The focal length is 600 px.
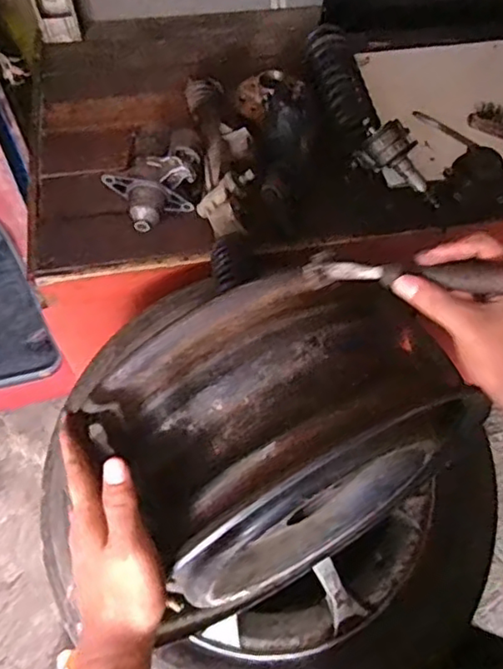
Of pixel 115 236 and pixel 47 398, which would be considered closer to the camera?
pixel 115 236

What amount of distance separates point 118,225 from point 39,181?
7.98 inches

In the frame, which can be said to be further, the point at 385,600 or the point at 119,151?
the point at 119,151

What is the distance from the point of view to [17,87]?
1.057 meters

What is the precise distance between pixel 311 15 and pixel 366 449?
990mm

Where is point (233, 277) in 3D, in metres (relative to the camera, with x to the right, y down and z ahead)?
(-0.024, -0.080, 0.835)

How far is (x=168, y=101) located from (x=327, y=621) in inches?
33.49

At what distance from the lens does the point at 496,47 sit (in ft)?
3.727

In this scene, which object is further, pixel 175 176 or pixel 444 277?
pixel 175 176

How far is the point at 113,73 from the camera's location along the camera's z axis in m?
1.119

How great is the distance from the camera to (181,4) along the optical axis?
45.04 inches

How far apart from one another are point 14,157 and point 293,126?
515 millimetres

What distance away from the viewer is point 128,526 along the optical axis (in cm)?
40.8

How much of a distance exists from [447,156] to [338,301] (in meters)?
0.616

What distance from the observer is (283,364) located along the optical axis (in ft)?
1.570

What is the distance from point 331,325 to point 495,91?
881 mm

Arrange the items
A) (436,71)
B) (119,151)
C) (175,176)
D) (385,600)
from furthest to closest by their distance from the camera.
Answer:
1. (436,71)
2. (119,151)
3. (175,176)
4. (385,600)

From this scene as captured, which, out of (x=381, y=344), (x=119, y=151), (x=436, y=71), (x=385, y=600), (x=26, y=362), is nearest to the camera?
(x=381, y=344)

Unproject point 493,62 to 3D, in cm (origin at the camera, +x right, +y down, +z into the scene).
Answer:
(48.6, -54.6, 113.0)

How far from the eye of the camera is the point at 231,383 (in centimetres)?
47.5

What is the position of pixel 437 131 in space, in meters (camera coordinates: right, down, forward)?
(0.329, -0.358, 1.014)

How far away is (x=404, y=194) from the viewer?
0.952m

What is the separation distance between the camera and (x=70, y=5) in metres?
1.107
